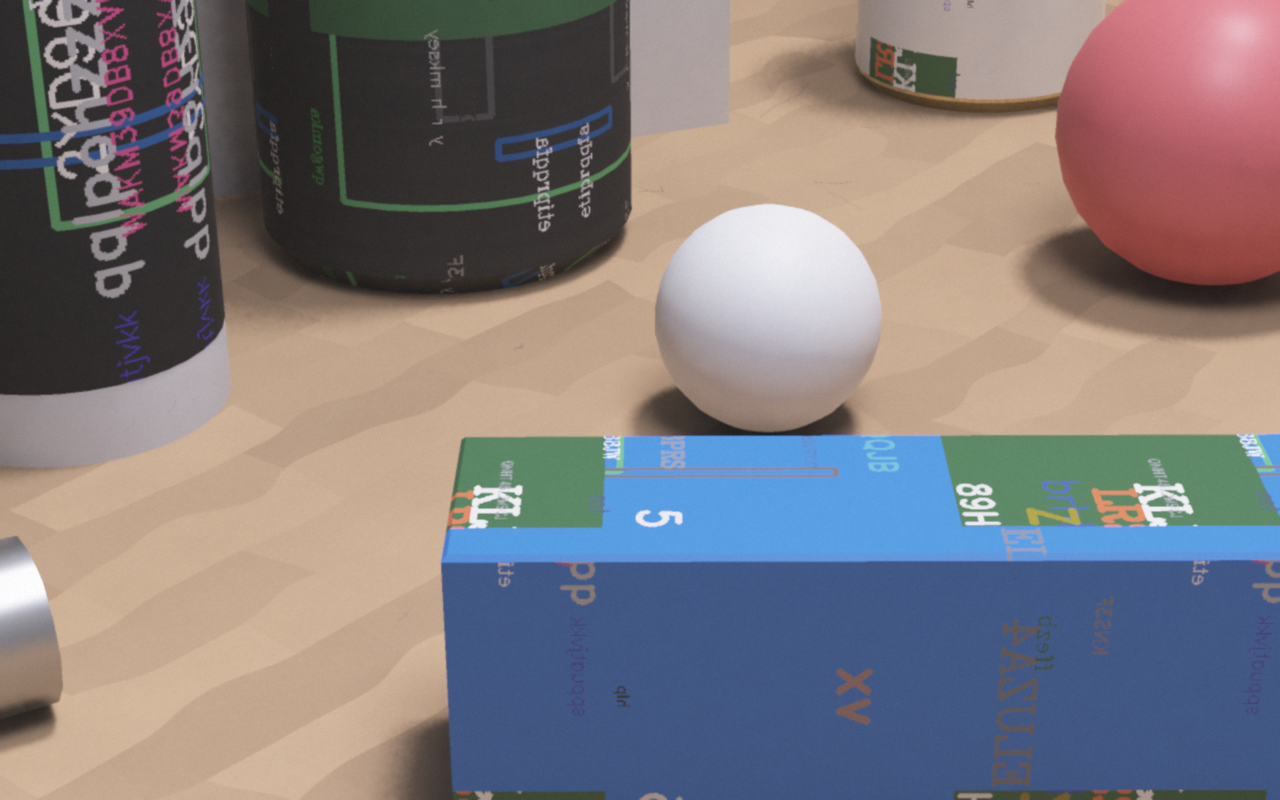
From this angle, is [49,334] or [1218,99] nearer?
[49,334]

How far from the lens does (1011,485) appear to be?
0.325 meters

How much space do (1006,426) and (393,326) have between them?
0.131m

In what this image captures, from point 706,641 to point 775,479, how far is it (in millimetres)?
27

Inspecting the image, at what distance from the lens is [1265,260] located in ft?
1.586

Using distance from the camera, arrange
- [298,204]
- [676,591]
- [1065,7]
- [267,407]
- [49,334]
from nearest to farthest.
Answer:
[676,591] < [49,334] < [267,407] < [298,204] < [1065,7]

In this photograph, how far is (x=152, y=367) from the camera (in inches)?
17.11

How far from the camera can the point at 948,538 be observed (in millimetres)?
311

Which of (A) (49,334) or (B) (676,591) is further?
(A) (49,334)

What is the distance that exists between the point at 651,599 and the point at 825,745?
0.109 feet

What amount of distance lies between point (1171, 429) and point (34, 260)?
0.701 feet

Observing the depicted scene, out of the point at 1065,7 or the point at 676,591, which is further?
the point at 1065,7

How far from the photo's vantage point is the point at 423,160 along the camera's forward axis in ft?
1.595

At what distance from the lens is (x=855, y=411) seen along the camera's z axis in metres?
0.453

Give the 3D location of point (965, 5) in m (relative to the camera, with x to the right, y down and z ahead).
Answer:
(0.083, -0.101, 0.595)

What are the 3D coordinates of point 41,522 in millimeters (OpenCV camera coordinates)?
(-107, 22, 416)

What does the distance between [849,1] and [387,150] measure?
25.5 centimetres

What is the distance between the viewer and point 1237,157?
0.467 metres

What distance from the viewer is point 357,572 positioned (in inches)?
15.71

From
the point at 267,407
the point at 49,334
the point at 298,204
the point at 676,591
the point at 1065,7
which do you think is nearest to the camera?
the point at 676,591

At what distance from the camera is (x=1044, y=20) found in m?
0.598

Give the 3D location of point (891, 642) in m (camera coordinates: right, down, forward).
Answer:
(0.034, 0.033, 0.313)

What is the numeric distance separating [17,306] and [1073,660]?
207 millimetres
